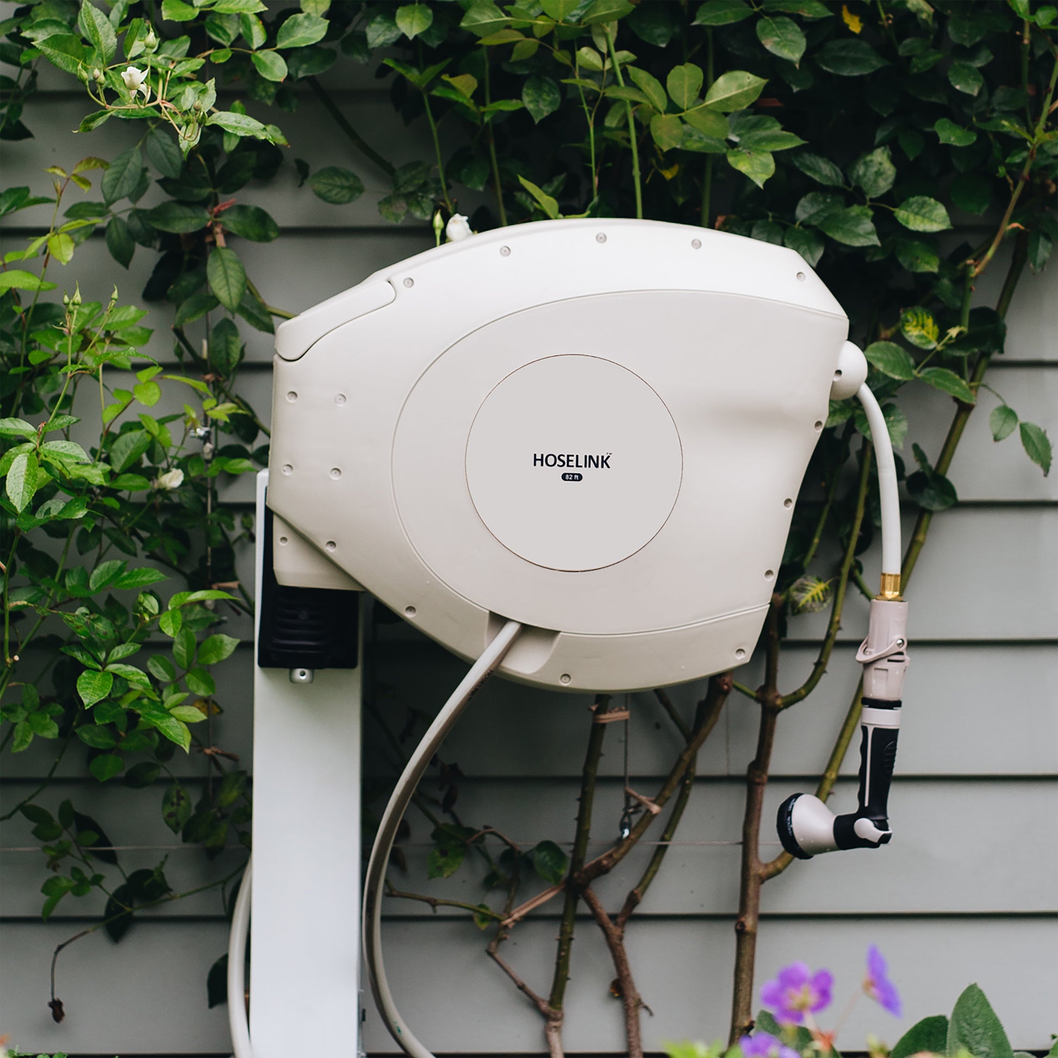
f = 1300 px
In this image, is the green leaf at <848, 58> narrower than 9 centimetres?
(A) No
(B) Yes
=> B
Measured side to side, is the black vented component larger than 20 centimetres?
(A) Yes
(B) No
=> B
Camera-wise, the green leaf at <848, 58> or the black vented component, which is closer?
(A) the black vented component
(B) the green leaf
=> A
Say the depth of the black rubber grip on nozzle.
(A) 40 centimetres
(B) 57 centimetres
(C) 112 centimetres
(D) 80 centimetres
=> C
